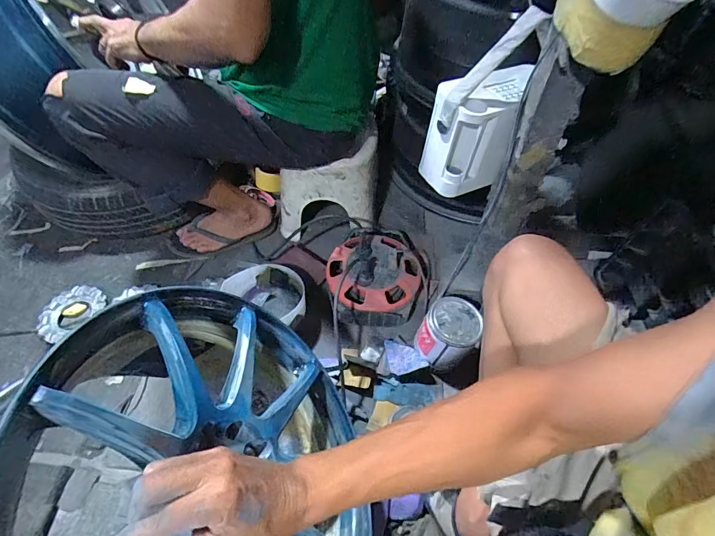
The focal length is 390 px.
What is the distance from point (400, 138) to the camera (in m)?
0.99

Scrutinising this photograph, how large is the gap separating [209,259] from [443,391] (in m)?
0.61

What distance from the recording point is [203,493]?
279 mm

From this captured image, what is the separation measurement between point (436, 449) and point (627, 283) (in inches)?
21.24

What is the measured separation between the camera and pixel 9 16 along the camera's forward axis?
0.61 m

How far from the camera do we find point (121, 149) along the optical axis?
672mm

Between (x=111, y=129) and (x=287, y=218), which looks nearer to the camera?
(x=111, y=129)

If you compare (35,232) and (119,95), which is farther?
(35,232)

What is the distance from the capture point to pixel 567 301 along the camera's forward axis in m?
0.48

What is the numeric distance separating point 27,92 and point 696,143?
1483 millimetres

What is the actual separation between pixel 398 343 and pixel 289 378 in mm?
279

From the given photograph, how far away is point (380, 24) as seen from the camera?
122.6 centimetres

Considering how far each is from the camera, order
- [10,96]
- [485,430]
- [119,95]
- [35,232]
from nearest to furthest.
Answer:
[485,430] → [119,95] → [10,96] → [35,232]

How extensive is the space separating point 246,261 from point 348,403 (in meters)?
0.41

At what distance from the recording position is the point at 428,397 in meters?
0.76

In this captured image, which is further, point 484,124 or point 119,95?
point 119,95

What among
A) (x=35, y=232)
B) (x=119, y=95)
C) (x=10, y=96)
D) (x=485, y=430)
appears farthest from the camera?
(x=35, y=232)

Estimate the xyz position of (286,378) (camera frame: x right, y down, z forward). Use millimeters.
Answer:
(-109, 169, 593)

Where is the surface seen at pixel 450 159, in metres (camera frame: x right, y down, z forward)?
(0.148, -0.174, 0.620)

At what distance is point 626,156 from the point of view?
947mm

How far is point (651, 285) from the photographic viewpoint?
62.3cm

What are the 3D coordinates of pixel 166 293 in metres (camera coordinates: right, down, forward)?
(-0.225, 0.030, 0.455)

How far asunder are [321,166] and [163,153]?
0.30m
